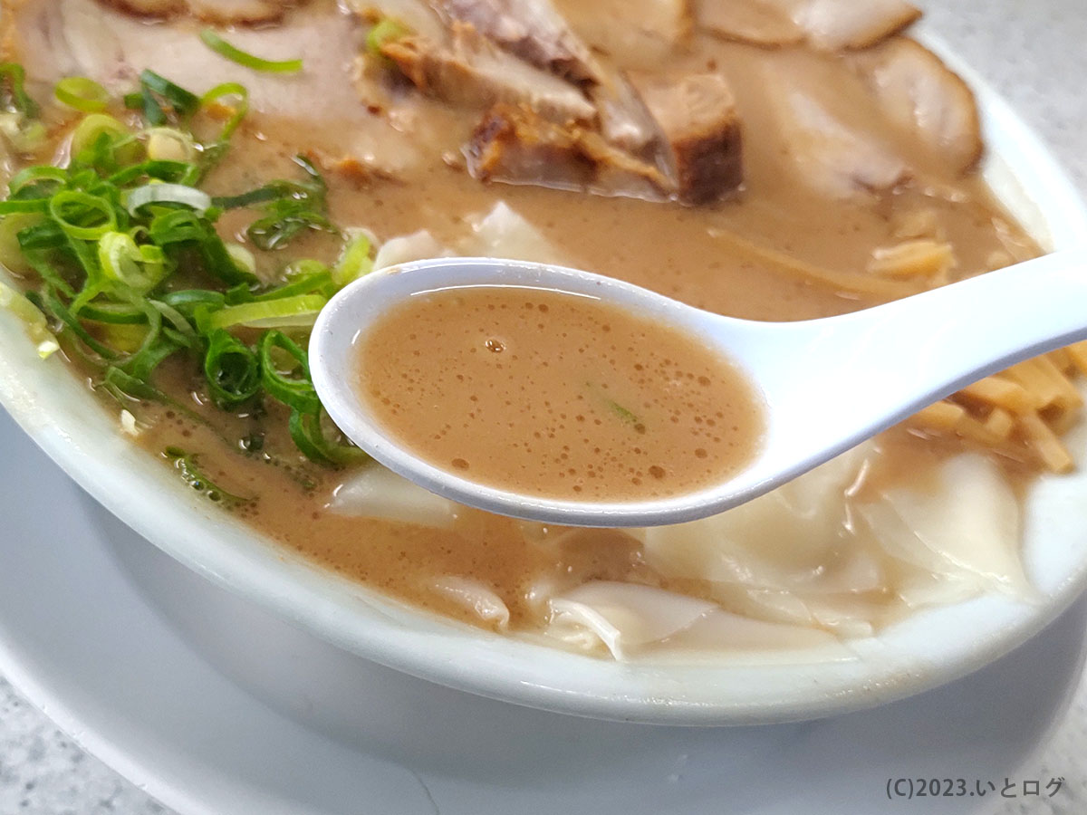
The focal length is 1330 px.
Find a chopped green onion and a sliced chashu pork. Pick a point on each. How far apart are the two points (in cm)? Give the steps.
Chopped green onion: pixel (267, 313), depth ≈ 24.1 cm
Sliced chashu pork: pixel (484, 76), depth ≈ 31.1 cm
Difference across the image ≈ 7.0 cm
Depth difference = 31.1 − 24.1 = 7.0 cm
Distance = √(difference across the image² + depth difference²) = √(7.0² + 7.0²) = 9.9 cm
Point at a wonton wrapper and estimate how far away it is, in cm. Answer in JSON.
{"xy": [672, 625], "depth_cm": 22.3}
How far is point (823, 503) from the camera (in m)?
0.250
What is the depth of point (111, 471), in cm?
21.6
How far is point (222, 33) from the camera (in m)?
0.313
